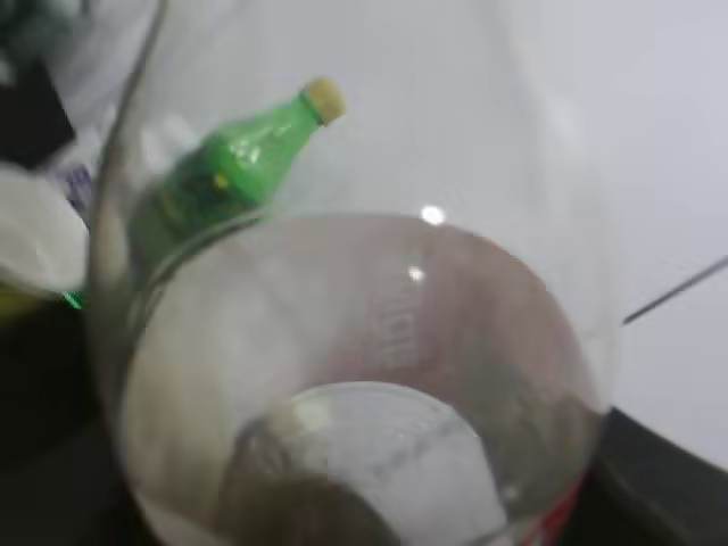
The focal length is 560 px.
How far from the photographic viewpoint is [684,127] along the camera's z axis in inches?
14.17

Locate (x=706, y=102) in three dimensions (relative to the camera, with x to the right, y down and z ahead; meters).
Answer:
(0.216, -0.095, 0.357)

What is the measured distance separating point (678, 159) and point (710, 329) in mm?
109

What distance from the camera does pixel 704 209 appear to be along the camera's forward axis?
355 millimetres

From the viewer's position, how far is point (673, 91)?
1.188ft

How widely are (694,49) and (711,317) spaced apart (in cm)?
17.1

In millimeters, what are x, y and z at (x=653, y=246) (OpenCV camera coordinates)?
(185, -4, 363)

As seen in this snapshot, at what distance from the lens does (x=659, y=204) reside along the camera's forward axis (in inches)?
14.27

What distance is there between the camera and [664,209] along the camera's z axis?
36.1cm

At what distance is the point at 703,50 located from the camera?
35.9 centimetres

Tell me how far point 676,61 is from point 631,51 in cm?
2.8

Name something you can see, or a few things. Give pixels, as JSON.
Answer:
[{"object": "green bottle", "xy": [238, 165]}]

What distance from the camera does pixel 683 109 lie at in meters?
0.36

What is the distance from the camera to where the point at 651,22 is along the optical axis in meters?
0.37
